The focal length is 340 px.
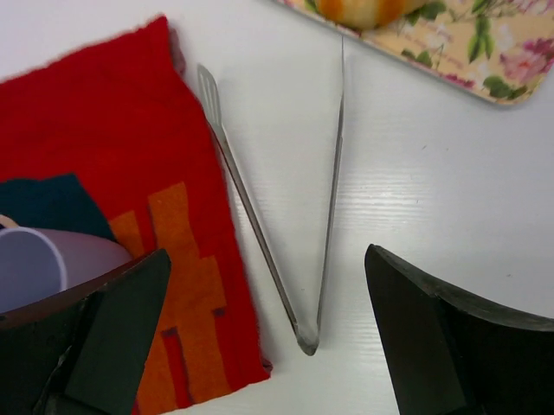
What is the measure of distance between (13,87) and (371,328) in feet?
1.422

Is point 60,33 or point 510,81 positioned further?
point 60,33

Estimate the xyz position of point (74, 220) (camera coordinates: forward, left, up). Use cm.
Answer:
(33.7, 20.3, -1.1)

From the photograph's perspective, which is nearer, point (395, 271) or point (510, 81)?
point (395, 271)

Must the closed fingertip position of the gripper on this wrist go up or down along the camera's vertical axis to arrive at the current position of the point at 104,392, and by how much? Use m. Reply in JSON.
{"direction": "down", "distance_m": 0.032}

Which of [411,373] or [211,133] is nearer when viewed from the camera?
[411,373]

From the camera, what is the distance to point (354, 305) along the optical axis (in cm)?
30.1

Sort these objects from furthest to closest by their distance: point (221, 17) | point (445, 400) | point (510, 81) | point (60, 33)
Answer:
point (60, 33)
point (221, 17)
point (510, 81)
point (445, 400)

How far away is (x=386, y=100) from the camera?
30.7 centimetres

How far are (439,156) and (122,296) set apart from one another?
0.279 metres

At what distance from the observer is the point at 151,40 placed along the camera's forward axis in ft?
1.087

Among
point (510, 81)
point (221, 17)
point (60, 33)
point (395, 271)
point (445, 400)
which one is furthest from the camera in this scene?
point (60, 33)

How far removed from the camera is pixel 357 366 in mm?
298

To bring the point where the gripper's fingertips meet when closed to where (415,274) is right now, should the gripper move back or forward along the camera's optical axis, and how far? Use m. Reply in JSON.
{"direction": "back", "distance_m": 0.042}

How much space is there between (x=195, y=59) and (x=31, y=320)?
12.41 inches

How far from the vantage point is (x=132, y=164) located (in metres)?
0.330

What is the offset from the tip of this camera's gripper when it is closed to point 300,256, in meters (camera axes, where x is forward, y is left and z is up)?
(0.162, -0.025, -0.023)

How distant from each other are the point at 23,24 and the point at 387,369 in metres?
0.506

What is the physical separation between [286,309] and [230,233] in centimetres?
8.5

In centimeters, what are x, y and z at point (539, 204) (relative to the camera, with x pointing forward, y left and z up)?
(28.2, -21.8, 0.5)

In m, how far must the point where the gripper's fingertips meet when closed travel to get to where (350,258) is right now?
0.171

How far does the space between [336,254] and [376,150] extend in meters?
0.099

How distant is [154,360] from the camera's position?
31.8cm

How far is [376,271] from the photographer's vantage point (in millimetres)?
135

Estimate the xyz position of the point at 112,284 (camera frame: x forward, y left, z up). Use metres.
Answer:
(0.101, 0.049, -0.022)

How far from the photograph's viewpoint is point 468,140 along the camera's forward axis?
0.294 m

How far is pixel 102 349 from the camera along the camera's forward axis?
94 mm
